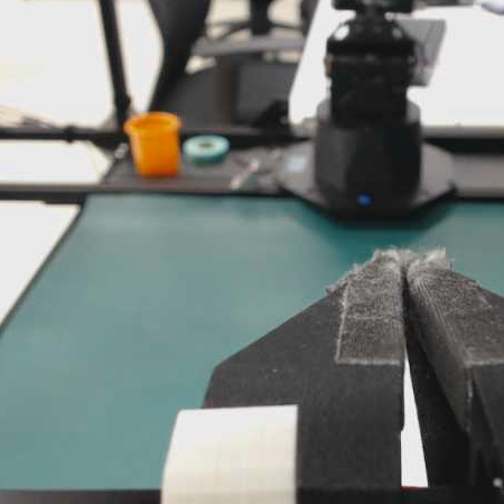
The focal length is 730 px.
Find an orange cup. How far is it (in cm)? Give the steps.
Position in the image: (154, 142)
Edges: (152, 112), (152, 177)
Size in pixels = 177 - 112 = 65 px
True size ≈ 8.2 cm
Distance from the camera = focal length × true size / size in pixels = 730 × 8.2 / 65 = 92.1 cm
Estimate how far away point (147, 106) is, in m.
1.595
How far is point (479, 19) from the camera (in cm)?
152.8
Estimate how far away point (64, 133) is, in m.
0.957
